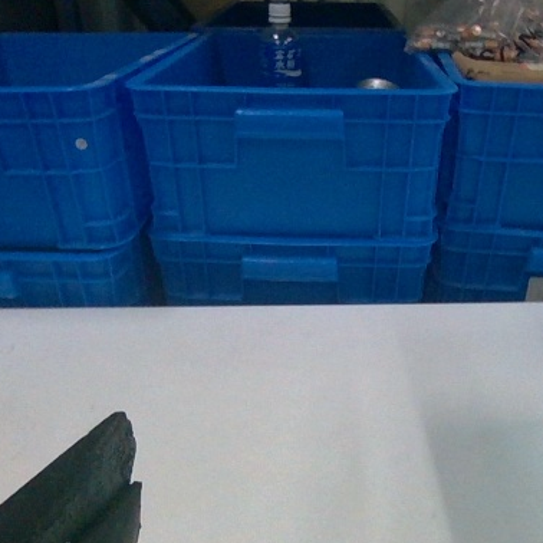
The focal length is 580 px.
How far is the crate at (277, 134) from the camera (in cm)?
56.8
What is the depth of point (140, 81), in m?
0.564
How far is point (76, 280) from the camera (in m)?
0.592
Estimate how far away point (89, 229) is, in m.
0.572
